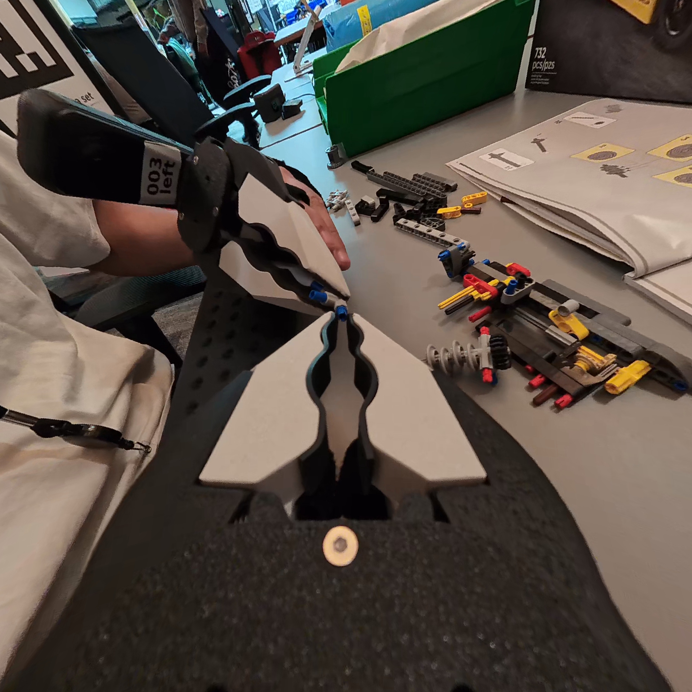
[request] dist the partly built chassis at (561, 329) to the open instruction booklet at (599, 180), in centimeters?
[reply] around 16.7 cm
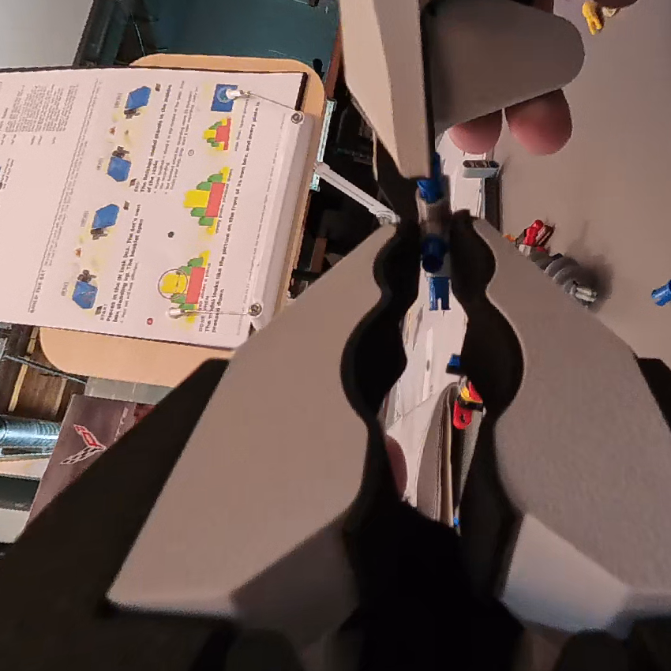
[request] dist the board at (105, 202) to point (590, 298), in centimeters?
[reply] around 57.1 cm
